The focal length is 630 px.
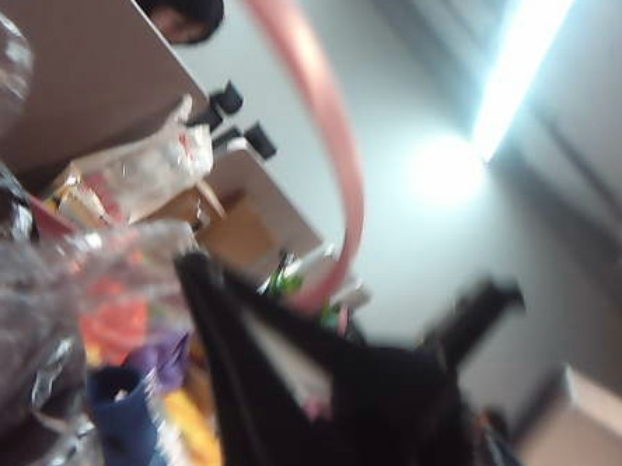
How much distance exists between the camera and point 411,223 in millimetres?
4826

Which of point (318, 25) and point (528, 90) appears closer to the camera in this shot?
point (528, 90)

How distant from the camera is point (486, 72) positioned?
4577 millimetres

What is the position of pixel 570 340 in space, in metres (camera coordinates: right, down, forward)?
(1.909, 0.792, 4.644)

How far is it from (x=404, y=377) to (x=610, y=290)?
16.571 ft

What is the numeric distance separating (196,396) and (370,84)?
4341 millimetres

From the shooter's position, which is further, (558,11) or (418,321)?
(418,321)

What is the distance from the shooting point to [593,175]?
3.96 m

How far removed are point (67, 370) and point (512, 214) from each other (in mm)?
4886

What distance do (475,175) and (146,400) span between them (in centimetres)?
441.3

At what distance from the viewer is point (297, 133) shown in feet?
16.20

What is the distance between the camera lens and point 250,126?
16.150 feet

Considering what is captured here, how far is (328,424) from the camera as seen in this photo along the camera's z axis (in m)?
0.19

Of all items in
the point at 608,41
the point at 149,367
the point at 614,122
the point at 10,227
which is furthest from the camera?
the point at 614,122

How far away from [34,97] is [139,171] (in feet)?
0.64

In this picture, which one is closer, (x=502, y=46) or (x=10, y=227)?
(x=10, y=227)

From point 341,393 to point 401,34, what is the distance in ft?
17.50

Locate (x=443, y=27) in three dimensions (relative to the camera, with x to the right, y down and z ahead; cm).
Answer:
(102.6, -159.9, 481.2)

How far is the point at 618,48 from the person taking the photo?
2884 millimetres

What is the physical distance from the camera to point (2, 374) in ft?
0.70

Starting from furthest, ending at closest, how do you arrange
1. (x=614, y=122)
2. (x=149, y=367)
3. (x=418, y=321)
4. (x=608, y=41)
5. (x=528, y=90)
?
(x=418, y=321) > (x=528, y=90) > (x=614, y=122) > (x=608, y=41) > (x=149, y=367)

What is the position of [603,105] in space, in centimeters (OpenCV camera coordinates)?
(157.6, -68.7, 333.3)

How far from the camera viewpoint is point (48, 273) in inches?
8.11
